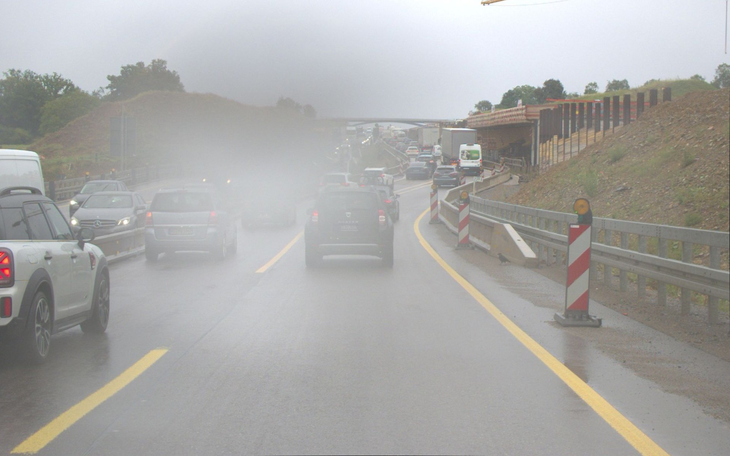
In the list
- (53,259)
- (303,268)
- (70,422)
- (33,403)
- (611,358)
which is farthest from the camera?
(303,268)

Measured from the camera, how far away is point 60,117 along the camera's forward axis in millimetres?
10795

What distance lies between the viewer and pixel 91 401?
10.5 meters

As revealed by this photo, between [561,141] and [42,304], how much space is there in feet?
23.1

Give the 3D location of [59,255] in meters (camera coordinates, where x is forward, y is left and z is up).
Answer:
(10.62, 2.47, -0.26)

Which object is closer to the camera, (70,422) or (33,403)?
(70,422)

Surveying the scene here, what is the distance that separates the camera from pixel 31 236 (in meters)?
10.7

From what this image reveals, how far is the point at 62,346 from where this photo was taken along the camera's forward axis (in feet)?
35.1

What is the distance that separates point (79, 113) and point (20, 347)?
197 centimetres

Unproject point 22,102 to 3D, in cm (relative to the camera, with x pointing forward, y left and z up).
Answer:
(1069, 279, 98)

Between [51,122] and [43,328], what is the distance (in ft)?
5.53

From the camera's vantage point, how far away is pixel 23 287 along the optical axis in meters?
10.8

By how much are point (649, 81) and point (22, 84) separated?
7636 mm

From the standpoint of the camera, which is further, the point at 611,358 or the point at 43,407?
the point at 611,358

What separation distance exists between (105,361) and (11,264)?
1.10 meters

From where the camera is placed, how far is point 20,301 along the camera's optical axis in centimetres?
1069

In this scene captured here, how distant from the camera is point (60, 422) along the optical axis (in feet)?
29.2

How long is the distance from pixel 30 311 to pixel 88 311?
458 mm

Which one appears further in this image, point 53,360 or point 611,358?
point 611,358

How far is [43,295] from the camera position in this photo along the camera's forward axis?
11.1 meters

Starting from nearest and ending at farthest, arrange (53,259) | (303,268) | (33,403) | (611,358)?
1. (33,403)
2. (53,259)
3. (611,358)
4. (303,268)

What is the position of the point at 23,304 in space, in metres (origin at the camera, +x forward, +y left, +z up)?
(10.73, 2.79, -0.67)

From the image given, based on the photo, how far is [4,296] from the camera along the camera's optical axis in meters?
10.7
